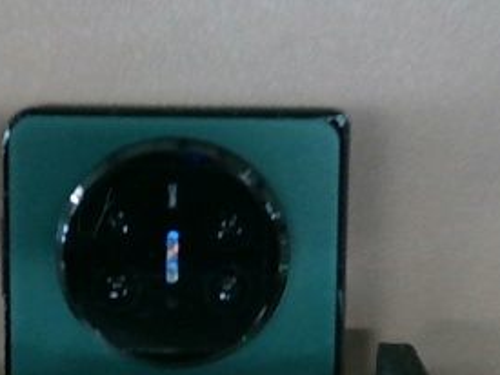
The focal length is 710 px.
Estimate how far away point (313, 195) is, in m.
0.14
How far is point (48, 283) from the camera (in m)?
0.14
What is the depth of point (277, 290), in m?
0.14
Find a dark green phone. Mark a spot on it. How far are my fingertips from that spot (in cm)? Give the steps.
Where the fingertips would meet: pixel (168, 360), depth ≈ 16.4 cm
Dark green phone: pixel (177, 235), depth ≈ 14.1 cm
Forward = object depth − fingertip depth = 14.1 − 16.4 = -2.3 cm
Right of the fingertips ≈ 0.3 cm
Down from the fingertips ≈ -3.4 cm
Total distance = √(forward² + right² + down²) = √((-2.3)² + 0.3² + (-3.4)²) = 4.1 cm
